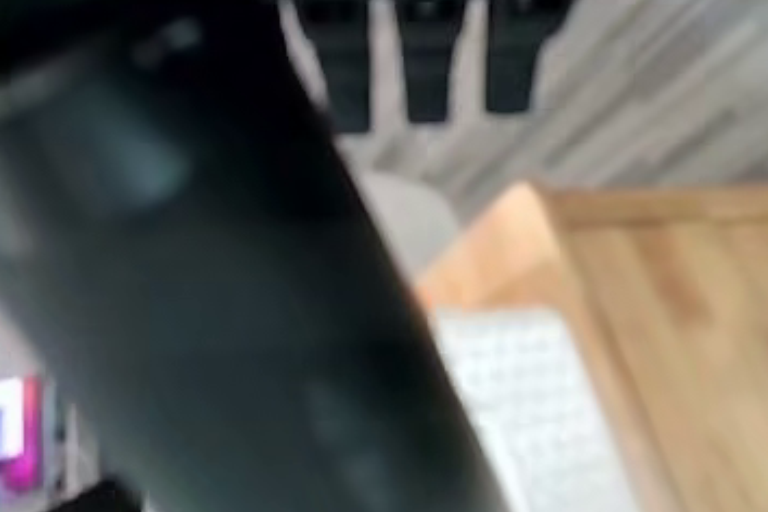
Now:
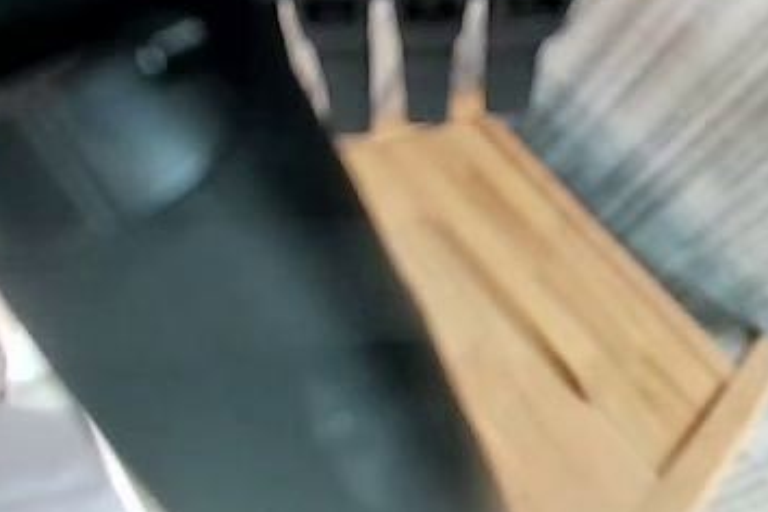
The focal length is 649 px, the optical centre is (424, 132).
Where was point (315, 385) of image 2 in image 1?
moved
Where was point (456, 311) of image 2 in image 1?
out of view
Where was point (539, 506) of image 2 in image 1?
out of view
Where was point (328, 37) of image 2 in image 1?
on the gripper
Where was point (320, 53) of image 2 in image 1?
on the gripper
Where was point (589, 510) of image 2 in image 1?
out of view
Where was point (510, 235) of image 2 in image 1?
out of view
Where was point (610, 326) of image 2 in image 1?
out of view
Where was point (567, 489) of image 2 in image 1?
out of view
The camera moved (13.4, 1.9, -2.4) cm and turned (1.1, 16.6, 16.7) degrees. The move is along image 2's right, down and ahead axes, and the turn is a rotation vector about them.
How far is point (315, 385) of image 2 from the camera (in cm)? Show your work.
Match in image 1: it moved, so can't triangulate
Estimated depth ≈ 8.8 cm
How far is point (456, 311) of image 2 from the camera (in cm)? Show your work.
Match in image 1: out of view, so can't triangulate
Estimated depth ≈ 51.0 cm
